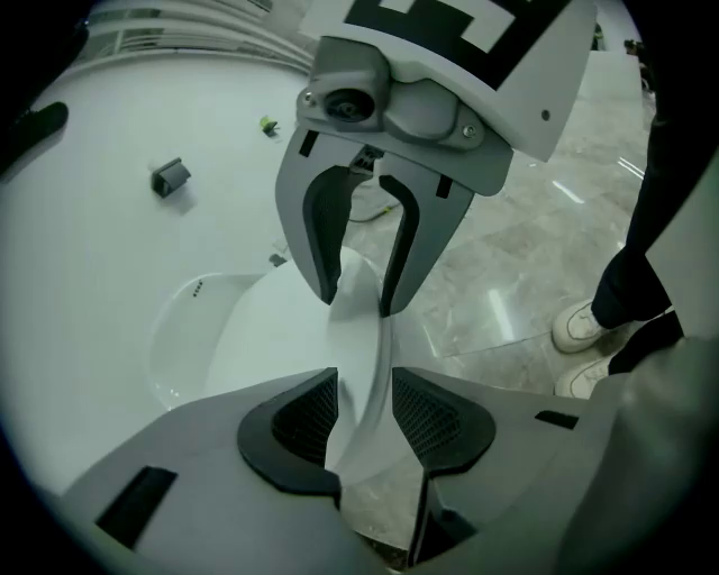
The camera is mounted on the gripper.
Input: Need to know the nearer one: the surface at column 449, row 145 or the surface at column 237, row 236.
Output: the surface at column 449, row 145
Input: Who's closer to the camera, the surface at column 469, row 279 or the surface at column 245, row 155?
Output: the surface at column 469, row 279
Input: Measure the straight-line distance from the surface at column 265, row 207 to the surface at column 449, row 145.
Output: about 1212 mm
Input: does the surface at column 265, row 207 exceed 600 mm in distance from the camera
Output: yes
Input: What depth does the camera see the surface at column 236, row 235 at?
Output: about 768 mm
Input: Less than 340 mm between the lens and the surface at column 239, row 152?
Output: no
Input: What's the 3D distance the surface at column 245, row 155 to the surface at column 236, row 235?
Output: about 685 mm
